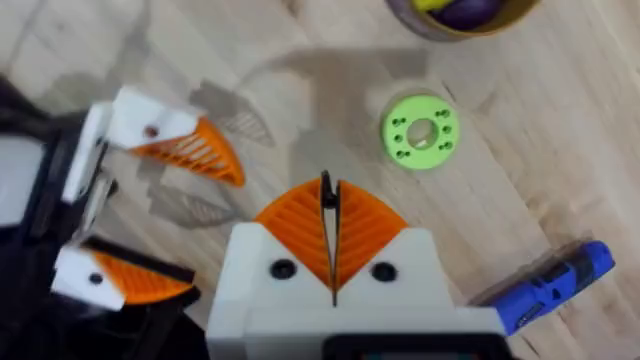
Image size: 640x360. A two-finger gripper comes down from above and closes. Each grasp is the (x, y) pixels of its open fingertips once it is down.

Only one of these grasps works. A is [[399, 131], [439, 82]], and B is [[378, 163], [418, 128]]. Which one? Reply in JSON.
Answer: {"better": "B", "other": "finger_hits_object"}

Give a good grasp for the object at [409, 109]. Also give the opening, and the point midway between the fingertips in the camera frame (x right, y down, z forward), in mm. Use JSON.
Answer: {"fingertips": [[416, 137], [421, 75]], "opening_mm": 72, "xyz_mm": [111, -80, 431]}

